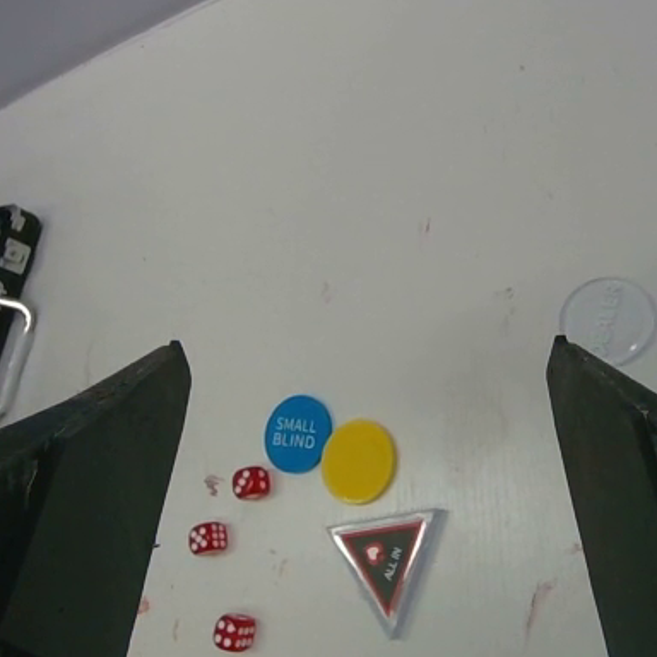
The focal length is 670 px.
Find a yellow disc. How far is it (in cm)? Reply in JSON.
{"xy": [361, 455], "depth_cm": 40.7}
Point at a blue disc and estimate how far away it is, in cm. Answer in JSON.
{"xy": [300, 425], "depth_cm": 43.5}
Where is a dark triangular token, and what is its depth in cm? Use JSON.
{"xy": [384, 550], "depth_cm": 37.3}
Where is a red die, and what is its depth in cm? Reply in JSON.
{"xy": [236, 630], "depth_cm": 40.0}
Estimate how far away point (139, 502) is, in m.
0.120
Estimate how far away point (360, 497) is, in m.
0.397
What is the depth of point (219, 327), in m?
0.506
